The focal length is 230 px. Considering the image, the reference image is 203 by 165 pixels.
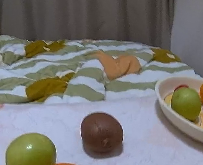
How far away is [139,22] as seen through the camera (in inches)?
61.67

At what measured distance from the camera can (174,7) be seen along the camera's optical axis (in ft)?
4.594

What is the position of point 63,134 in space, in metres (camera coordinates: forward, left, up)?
(0.308, 0.051, -0.071)

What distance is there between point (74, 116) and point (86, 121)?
7.0 centimetres

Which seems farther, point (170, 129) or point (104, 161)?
point (170, 129)

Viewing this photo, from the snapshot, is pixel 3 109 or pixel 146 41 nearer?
pixel 3 109

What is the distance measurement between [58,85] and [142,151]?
52.4 centimetres

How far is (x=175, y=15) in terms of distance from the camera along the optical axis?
1397mm

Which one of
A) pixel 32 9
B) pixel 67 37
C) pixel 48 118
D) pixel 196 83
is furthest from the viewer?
pixel 67 37

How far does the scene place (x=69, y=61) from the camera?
1023 millimetres

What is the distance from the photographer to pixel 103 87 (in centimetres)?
82.8

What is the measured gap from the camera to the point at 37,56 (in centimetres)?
108.8

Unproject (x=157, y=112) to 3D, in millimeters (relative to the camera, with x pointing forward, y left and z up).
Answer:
(379, -95, -46)

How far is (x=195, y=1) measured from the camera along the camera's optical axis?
118.9cm

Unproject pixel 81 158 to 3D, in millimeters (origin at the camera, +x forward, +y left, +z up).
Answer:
(269, 23, -92)

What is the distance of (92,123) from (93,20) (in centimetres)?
128.1

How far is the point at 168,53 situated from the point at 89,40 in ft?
1.511

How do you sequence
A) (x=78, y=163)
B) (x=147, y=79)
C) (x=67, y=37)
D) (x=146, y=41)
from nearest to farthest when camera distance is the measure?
(x=78, y=163), (x=147, y=79), (x=67, y=37), (x=146, y=41)

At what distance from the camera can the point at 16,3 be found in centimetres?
128.1

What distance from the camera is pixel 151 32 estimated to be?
1.592 meters

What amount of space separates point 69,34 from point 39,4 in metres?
0.269

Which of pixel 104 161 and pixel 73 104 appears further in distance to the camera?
pixel 73 104

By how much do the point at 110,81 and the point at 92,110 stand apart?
21.67 inches
